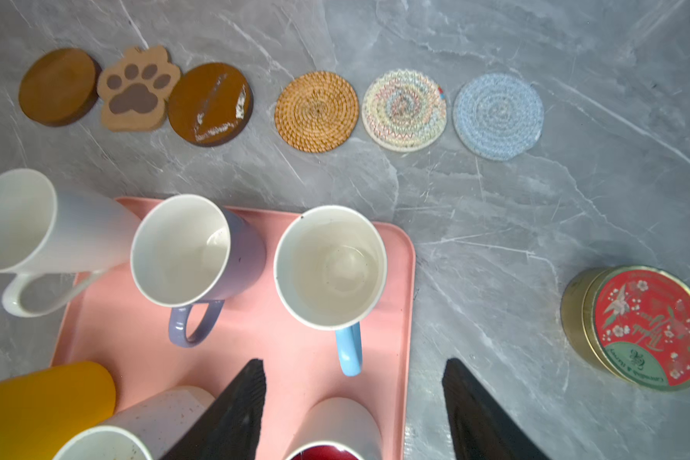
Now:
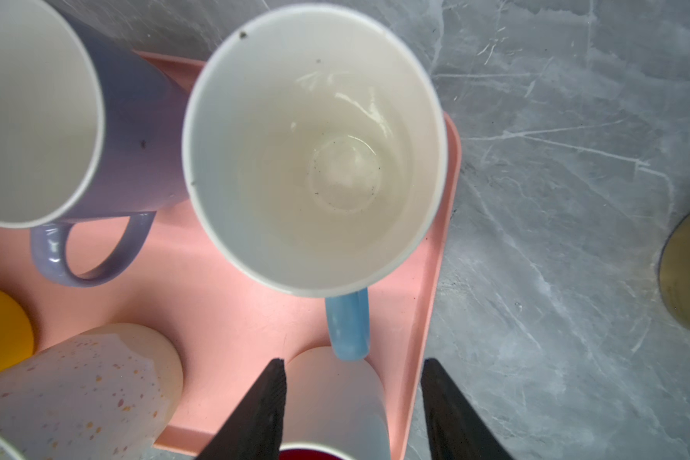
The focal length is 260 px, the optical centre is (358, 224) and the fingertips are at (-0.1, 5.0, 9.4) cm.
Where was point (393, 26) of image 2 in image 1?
[370, 185]
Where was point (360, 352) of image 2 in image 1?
[358, 369]
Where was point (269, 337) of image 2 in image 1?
[293, 394]
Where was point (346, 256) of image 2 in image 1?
[347, 314]
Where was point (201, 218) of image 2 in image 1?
[280, 295]
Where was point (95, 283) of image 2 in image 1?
[193, 344]
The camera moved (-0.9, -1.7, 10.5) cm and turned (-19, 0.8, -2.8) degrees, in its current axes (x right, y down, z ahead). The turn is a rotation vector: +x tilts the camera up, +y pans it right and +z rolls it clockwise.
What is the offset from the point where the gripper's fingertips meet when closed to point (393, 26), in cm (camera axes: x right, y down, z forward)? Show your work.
In image 1: (370, 185)
Lens distortion: small, but non-square pixels can throw off triangulation
Depth by eye ≈ 17.4 cm
Right of the camera ≈ 2.4 cm
Down from the camera ≈ -12.4 cm
Offset = (right, down, depth) - fingertips = (2.4, -12.4, 17.4) - (-0.1, 5.0, 9.4) = (2.5, -17.4, 8.0) cm
Between the fingers? no
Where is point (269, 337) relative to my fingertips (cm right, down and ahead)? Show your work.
In image 1: (293, 394)
Lens distortion: small, but non-square pixels can throw off triangulation
Depth by eye ≈ 20.0 cm
Right of the camera ≈ -6.8 cm
Down from the camera ≈ 8.2 cm
Offset = (right, down, depth) - fingertips = (-6.8, 8.2, 20.0) - (-0.1, 5.0, 9.4) = (-6.7, 3.2, 10.6) cm
Between the fingers? no
